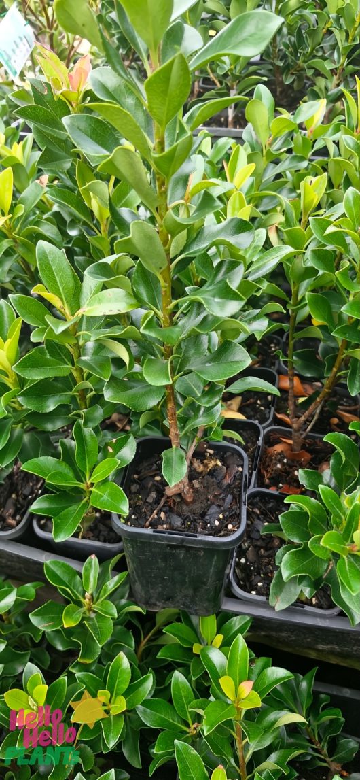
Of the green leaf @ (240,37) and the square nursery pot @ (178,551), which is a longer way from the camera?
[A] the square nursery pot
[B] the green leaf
[A] the square nursery pot

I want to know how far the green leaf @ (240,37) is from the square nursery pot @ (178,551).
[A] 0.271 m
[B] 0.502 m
[B] 0.502 m

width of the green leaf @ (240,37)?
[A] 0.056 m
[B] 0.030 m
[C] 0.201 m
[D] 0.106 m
[B] 0.030 m

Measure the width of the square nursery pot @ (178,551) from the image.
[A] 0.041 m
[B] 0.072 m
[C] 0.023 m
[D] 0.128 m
[D] 0.128 m

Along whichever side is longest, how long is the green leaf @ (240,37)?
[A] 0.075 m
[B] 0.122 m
[A] 0.075 m

